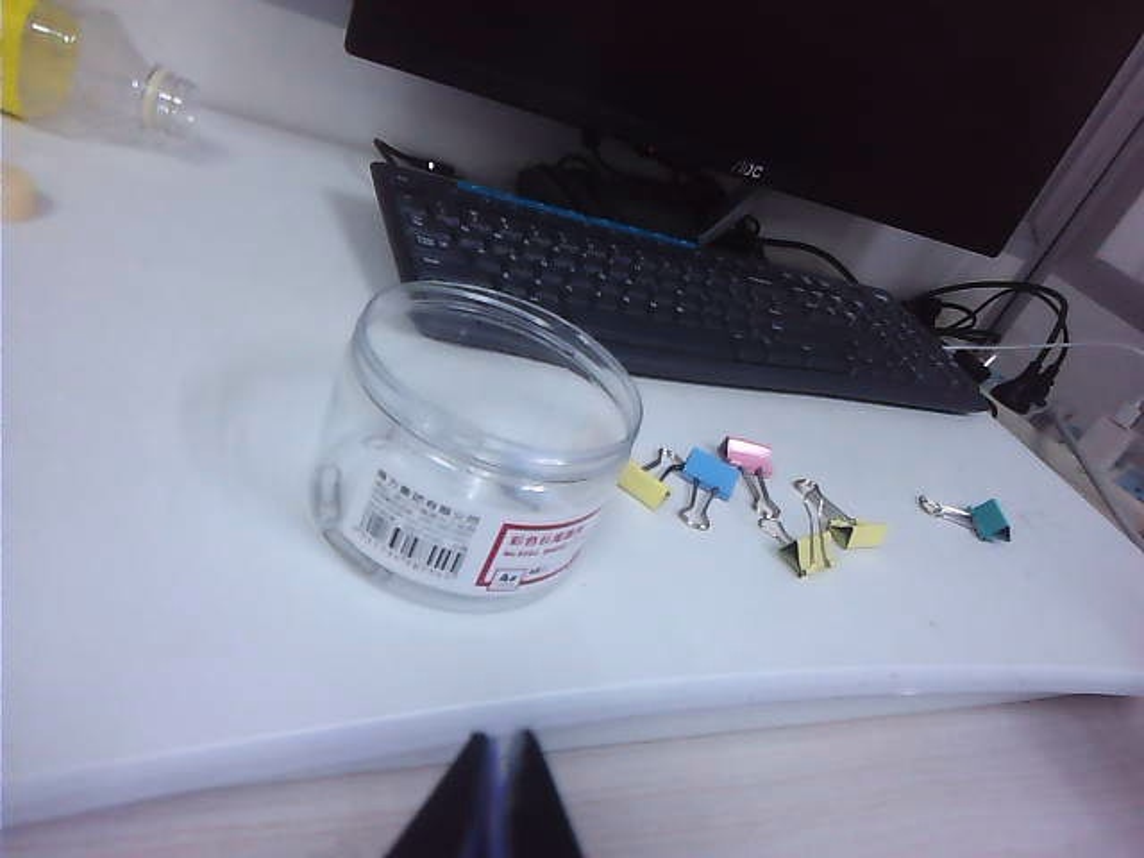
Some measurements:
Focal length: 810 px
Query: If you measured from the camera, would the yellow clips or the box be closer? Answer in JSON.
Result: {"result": "box"}
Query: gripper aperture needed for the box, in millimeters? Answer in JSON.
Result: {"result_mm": 89}
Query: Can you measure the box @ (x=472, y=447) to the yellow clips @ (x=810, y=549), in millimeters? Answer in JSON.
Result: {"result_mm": 196}
